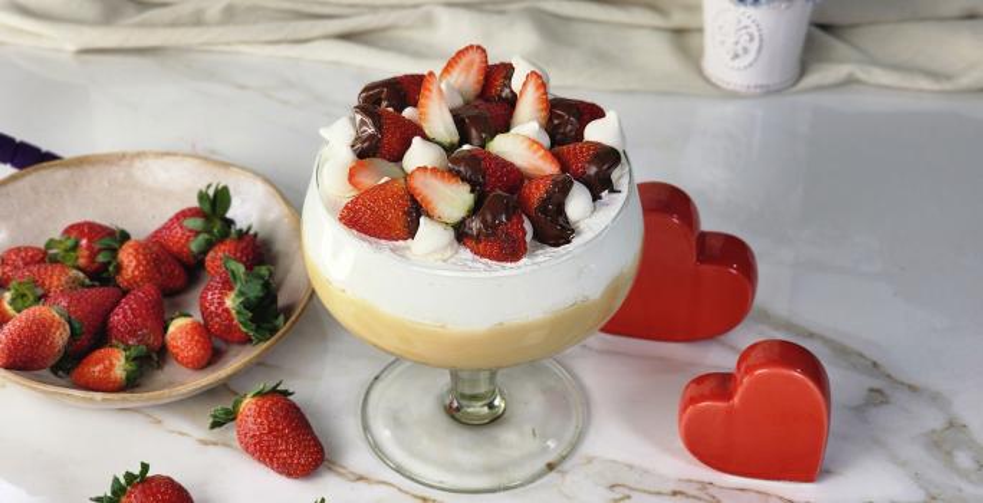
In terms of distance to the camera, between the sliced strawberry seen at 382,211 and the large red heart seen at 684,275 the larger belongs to the large red heart.
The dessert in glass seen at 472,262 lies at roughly 78.7 centimetres from the camera.
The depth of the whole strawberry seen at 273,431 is 86.8 centimetres.
